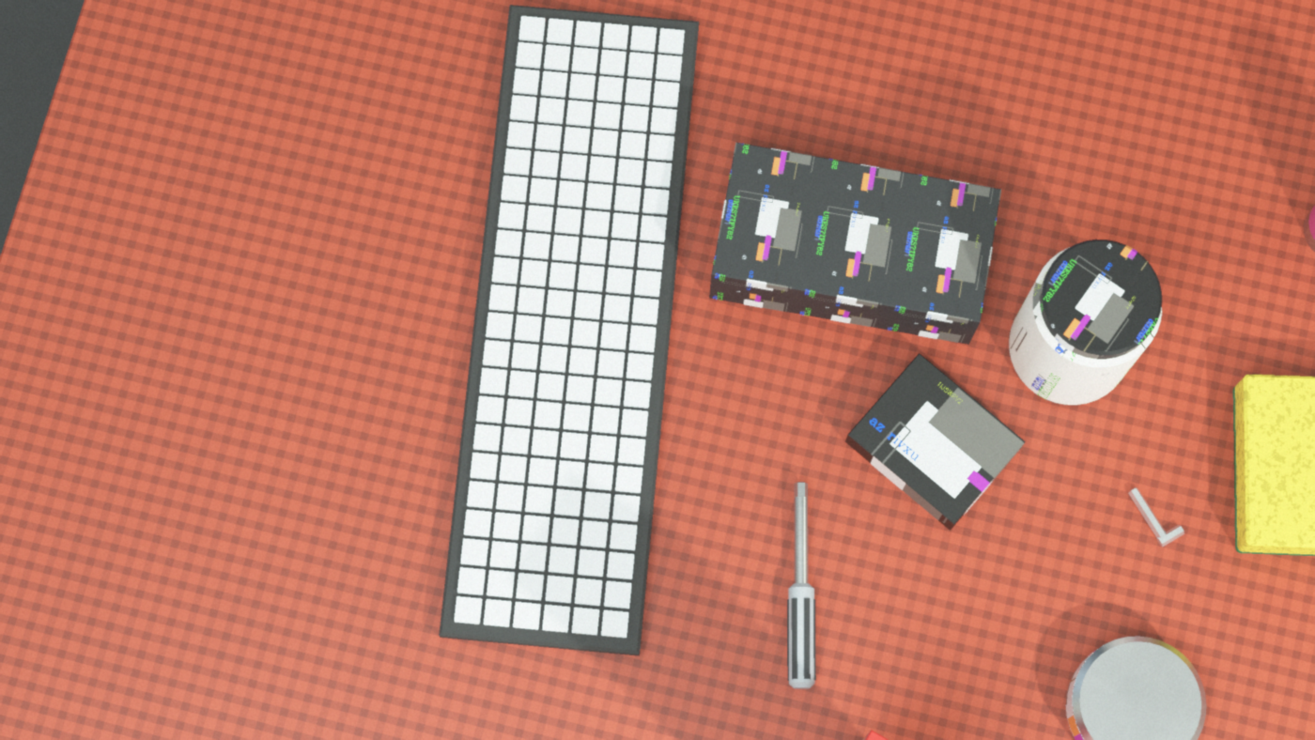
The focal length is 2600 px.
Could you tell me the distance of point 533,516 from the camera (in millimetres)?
1690

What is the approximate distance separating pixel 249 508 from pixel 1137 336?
58.3 cm

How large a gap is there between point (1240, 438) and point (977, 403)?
0.569ft

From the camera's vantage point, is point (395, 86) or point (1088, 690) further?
point (395, 86)

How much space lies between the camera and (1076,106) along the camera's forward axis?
5.808 feet

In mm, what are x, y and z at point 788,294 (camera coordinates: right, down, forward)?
(85, -49, 1692)

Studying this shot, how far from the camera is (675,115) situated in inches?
68.88

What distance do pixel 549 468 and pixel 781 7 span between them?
14.23 inches

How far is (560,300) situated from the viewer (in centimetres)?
172.0

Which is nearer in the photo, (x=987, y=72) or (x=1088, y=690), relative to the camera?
(x=1088, y=690)

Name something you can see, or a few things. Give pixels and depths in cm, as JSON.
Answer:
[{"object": "jar", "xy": [1086, 321], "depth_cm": 159.7}, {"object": "keyboard", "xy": [571, 332], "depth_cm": 171.8}]

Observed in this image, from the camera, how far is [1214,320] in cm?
173.6

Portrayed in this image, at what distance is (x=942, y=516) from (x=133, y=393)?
0.54 m

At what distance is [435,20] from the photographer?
5.849ft

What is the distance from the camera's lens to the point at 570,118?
174.9 centimetres

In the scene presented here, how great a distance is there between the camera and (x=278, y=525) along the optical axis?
1.70 meters

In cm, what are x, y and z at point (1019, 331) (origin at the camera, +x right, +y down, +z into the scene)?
(23.4, -2.5, 167.7)
